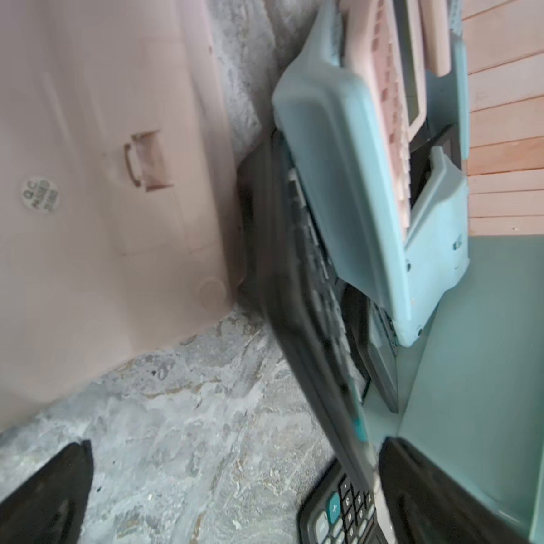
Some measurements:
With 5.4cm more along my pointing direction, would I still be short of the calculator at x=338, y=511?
Yep
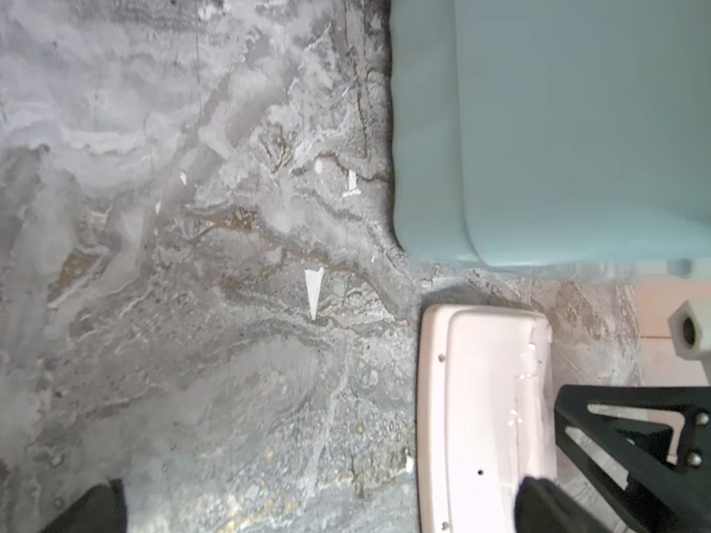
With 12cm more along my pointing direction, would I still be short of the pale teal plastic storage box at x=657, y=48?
Nope
